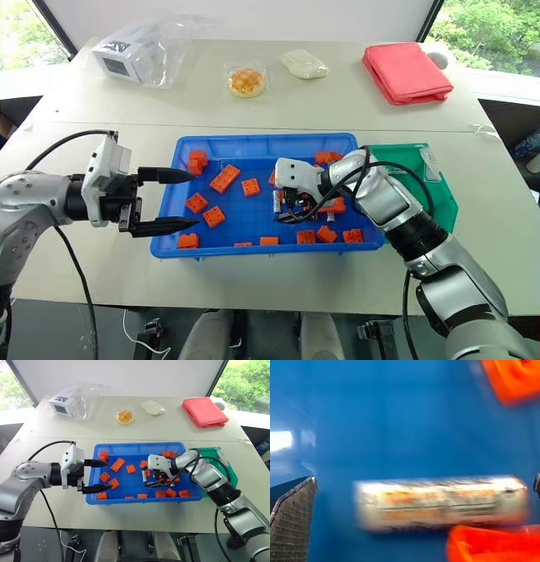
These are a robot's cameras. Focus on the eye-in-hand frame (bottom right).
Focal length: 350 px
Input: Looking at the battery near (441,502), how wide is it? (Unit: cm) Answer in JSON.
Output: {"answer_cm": 1.5}
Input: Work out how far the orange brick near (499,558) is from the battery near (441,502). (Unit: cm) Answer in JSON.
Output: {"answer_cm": 2.3}
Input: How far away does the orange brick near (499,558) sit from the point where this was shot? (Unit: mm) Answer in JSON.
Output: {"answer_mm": 103}
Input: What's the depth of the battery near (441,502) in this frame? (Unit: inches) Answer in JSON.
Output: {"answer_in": 4.2}
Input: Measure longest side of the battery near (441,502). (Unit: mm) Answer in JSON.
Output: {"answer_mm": 54}
